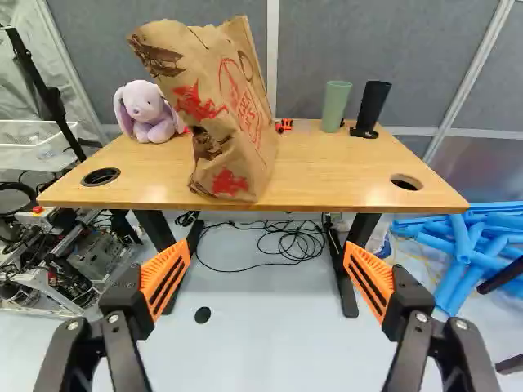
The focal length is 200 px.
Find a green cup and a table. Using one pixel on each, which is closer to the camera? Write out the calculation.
Green cup: pixel (335, 106), depth ≈ 71.6 cm
Table: pixel (327, 189), depth ≈ 49.8 cm
Depths: 49.8 < 71.6
Closer to the camera: table
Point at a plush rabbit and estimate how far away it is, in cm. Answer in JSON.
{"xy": [145, 113], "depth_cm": 62.3}
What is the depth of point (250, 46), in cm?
48.2
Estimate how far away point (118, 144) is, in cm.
68.5
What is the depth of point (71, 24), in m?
0.704
